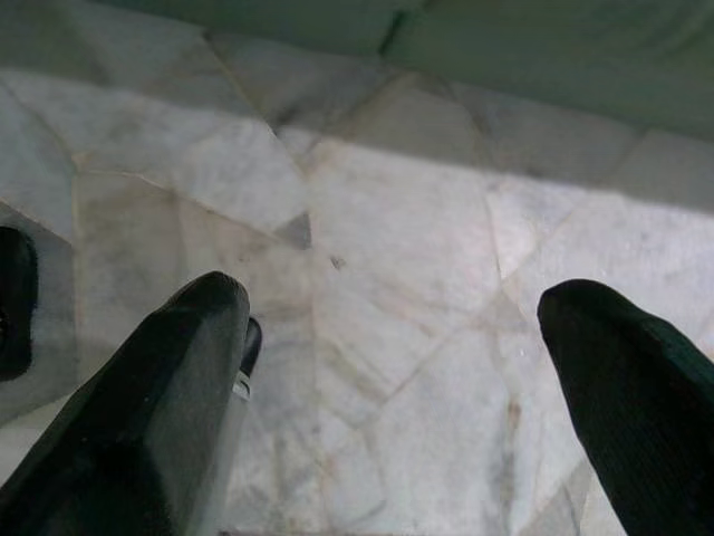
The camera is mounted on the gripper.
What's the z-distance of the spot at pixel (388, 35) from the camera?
51.9 centimetres
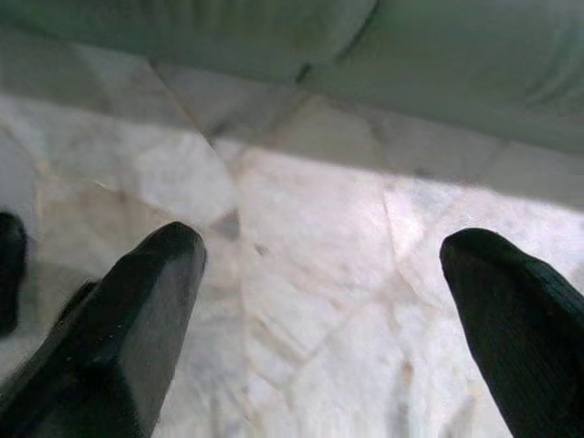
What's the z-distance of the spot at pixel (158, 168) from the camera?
62.6 centimetres
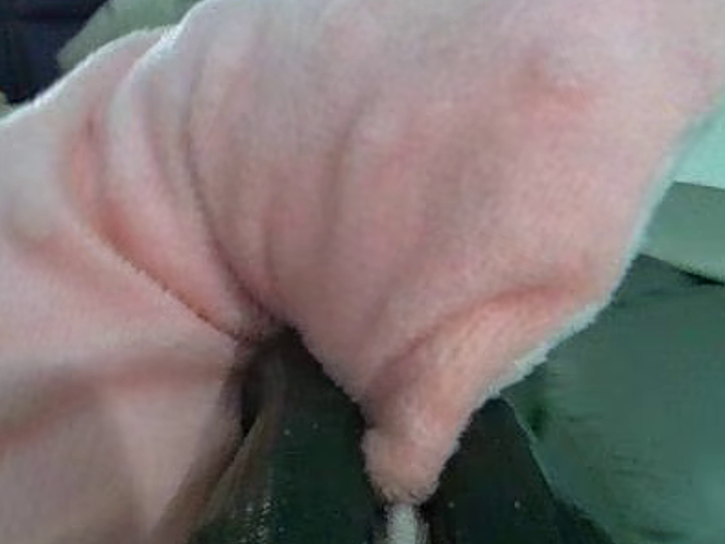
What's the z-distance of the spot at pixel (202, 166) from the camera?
9.4 centimetres
